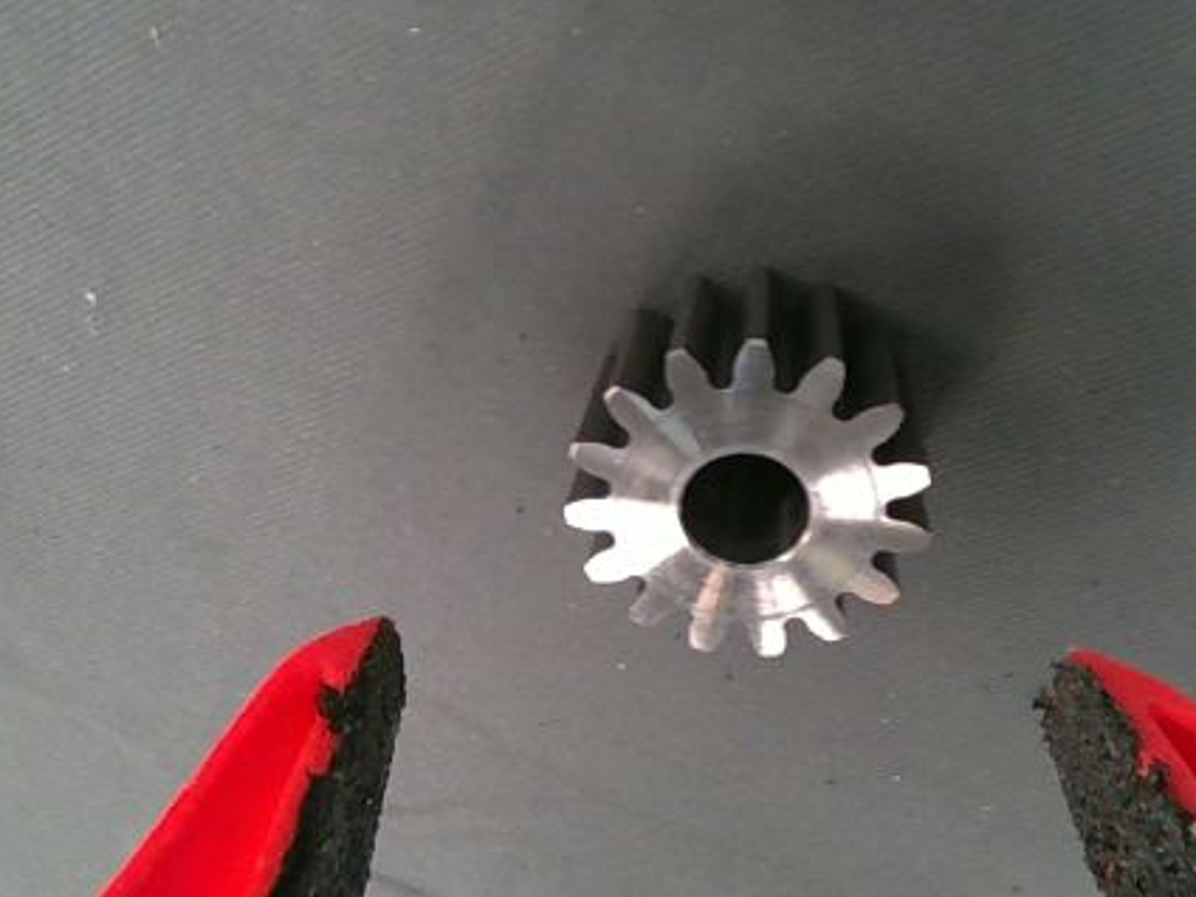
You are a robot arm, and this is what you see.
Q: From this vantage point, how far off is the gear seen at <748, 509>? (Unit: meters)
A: 0.130 meters
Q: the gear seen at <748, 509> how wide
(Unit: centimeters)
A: 3.9 centimeters
